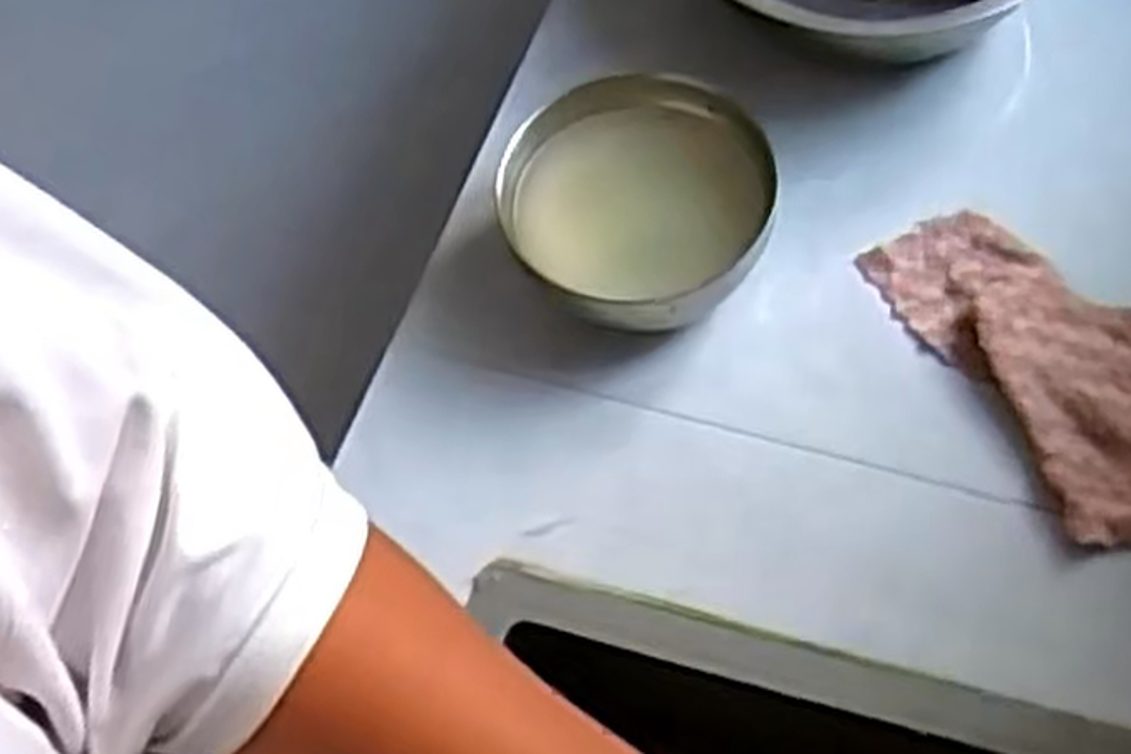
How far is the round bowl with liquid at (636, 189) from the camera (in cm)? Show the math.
Edge pixels: (494, 200), (778, 200)
Physical span ≈ 15.7 cm
Span in the image = 778 - 494 = 284 px
Focal length ≈ 1300 px
Distance from the camera = focal length × physical span / span in the image = 1300 × 15.7 / 284 = 71.9 cm
